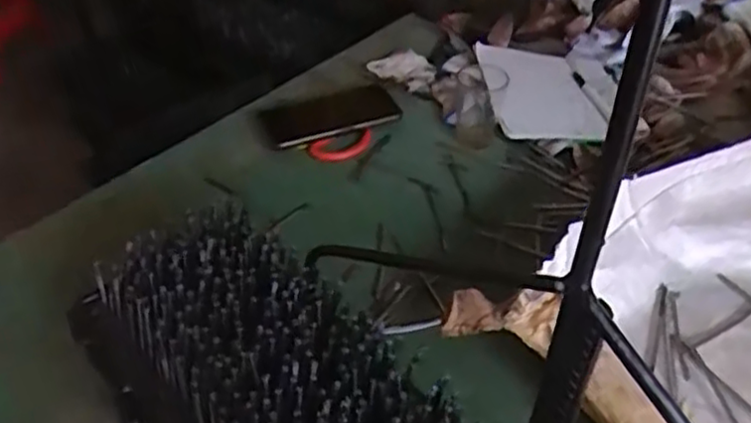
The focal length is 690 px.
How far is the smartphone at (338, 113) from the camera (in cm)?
80.3
